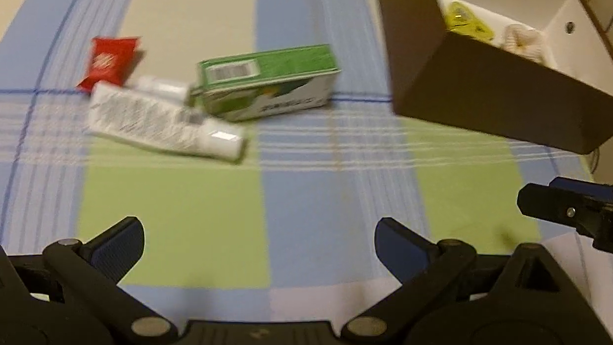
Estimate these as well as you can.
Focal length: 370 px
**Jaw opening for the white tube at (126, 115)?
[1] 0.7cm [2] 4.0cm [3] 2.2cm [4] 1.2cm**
2

